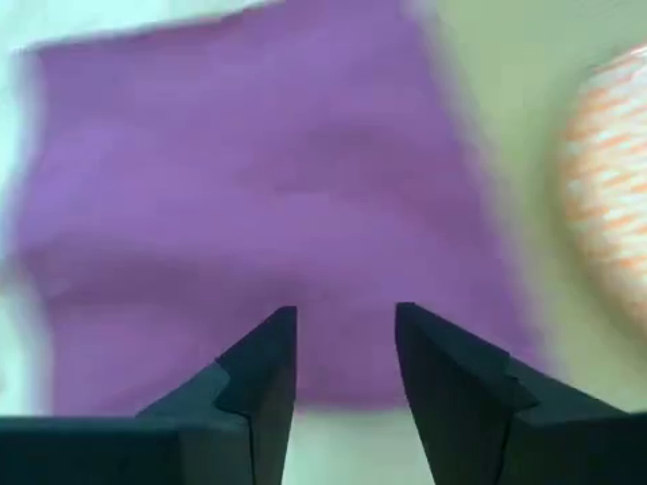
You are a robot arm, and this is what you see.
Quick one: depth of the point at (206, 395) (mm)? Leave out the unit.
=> 61
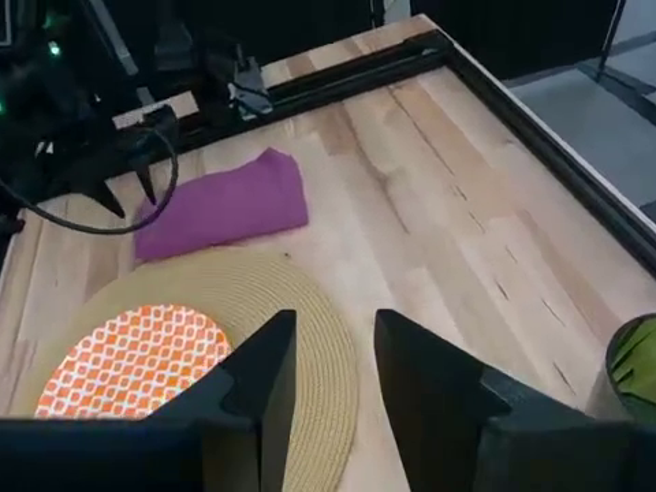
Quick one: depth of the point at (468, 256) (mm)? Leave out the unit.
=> 482
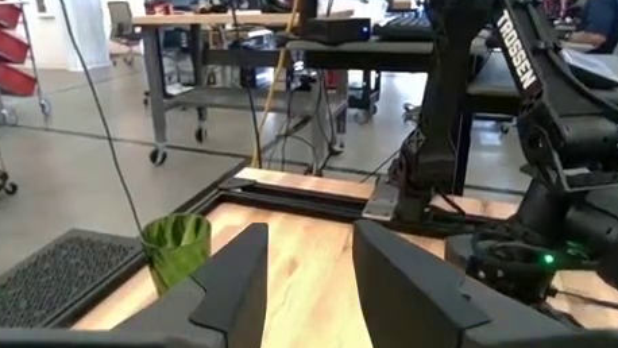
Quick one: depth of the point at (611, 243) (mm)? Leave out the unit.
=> 389
